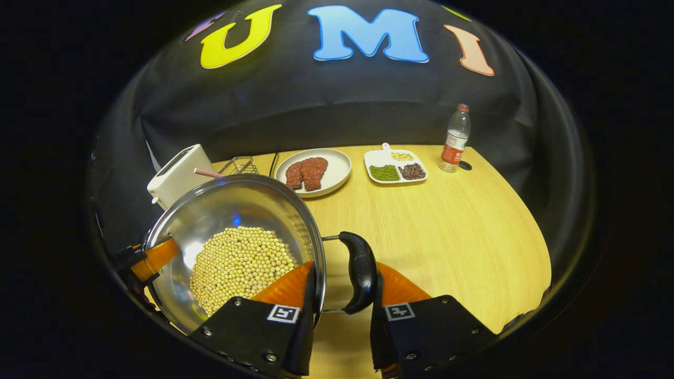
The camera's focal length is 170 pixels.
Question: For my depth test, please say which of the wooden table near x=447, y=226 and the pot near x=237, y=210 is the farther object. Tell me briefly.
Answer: Farther: the wooden table

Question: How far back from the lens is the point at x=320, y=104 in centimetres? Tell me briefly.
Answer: 45 cm or so.

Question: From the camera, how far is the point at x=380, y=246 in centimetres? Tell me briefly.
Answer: About 28 cm.

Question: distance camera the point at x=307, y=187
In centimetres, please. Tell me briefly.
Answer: It's about 39 cm away.

